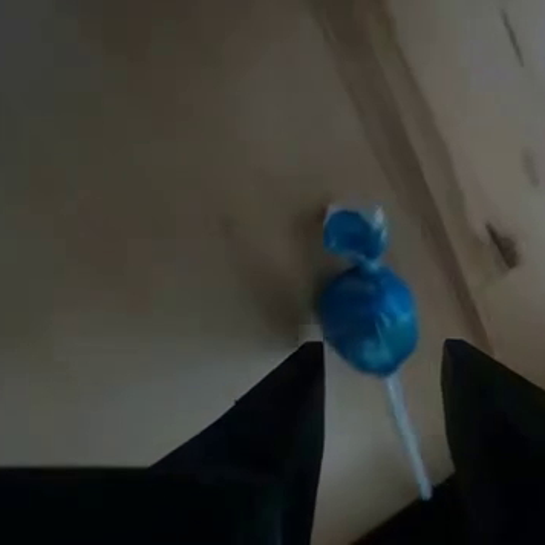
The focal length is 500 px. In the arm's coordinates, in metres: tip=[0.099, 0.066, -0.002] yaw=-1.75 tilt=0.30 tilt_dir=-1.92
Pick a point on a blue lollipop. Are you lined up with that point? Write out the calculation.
Blue lollipop: at (365, 305)
Going straight down, the gripper lands at: (374, 356)
Offset right in the image ~ -0.002 m
Offset up in the image ~ 0.013 m
Image right, in the arm's axes = (cos(yaw), sin(yaw)) = (cos(-1.75), sin(-1.75)) = (-0.178, -0.984)
Image up, in the arm's axes = (-sin(yaw), cos(yaw)) = (0.984, -0.178)
Move = offset right * image right + offset up * image up = -0.002 * (-0.178, -0.984) + 0.013 * (0.984, -0.178) = (0.013, 0.000) m
Target = tip + move = (0.099, 0.066) + (0.013, 0.000) = (0.112, 0.066) m
Distance to move = sqrt(0.013**2 + 0.000**2) = 0.013 m
Lined up (within 0.02 m)? 0.013 < 0.02, so yes
